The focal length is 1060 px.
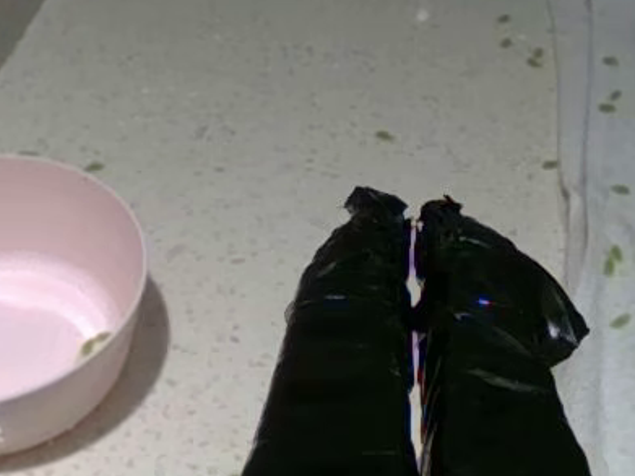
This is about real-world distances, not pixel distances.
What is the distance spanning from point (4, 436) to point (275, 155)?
0.191m

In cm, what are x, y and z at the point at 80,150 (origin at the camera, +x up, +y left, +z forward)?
(3.9, 10.6, 48.1)

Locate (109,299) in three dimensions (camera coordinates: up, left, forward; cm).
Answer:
(-2.3, 7.9, 40.4)

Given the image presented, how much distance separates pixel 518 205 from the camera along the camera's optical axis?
472 millimetres

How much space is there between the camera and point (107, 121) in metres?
0.499

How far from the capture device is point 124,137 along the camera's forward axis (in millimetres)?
490

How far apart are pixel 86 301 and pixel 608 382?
0.658 ft

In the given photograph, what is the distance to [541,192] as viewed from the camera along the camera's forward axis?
1.573 feet

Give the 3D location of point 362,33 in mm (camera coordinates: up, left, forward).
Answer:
(106, -23, 563)

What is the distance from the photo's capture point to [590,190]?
47.4cm

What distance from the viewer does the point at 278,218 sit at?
0.458 metres

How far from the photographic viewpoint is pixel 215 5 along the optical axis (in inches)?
22.62

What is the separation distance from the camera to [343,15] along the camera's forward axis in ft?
1.879

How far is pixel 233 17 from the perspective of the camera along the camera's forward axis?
0.568m
